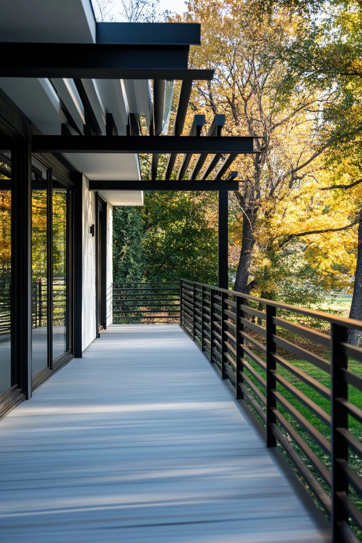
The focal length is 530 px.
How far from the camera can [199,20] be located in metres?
14.3

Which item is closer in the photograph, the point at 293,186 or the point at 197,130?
the point at 197,130

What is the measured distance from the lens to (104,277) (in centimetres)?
1166

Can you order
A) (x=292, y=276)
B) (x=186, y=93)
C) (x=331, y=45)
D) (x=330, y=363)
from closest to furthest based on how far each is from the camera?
(x=330, y=363), (x=186, y=93), (x=331, y=45), (x=292, y=276)

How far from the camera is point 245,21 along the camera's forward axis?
12.7 metres

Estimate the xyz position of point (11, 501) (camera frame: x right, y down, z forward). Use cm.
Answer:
(-87, 118, 270)

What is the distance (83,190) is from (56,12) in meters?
5.08

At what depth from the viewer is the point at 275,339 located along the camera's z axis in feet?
10.7

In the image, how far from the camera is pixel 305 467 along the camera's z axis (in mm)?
2711

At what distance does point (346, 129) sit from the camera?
36.9 ft

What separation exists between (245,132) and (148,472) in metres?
11.9

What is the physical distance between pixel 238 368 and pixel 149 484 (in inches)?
74.7

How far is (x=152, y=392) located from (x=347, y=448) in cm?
329

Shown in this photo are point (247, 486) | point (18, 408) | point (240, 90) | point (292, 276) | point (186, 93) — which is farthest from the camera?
point (292, 276)

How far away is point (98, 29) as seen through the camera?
3.18 m

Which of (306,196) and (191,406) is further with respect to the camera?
(306,196)

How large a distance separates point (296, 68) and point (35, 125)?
26.4 feet

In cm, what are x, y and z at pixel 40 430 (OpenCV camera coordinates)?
(-105, 120, 395)

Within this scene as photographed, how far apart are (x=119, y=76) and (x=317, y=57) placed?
9.64m

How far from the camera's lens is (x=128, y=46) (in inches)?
122

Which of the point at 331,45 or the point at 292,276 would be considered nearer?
the point at 331,45

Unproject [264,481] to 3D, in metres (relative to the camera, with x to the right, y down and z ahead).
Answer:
(0.46, 1.15, 2.88)

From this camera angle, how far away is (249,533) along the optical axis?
233 cm
